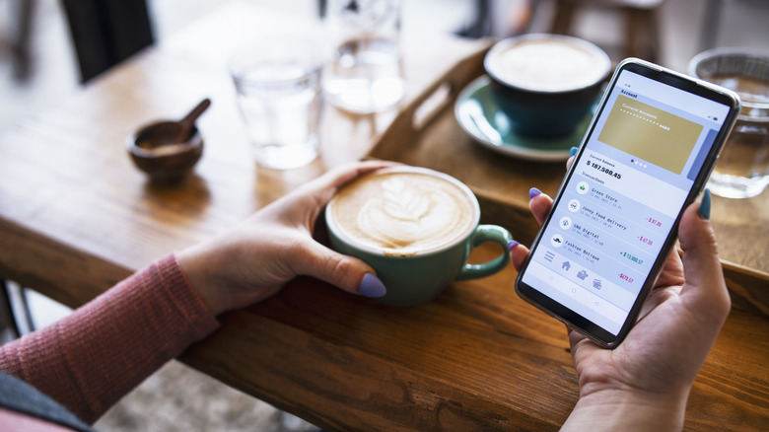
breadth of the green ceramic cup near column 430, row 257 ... 12.0 centimeters
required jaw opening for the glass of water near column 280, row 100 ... 6.7 centimeters
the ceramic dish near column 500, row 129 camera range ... 75.2 centimeters
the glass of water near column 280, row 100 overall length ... 10.5 centimeters
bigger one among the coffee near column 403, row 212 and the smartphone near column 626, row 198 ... the smartphone
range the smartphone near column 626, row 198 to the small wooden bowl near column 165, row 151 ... 37.8 centimeters
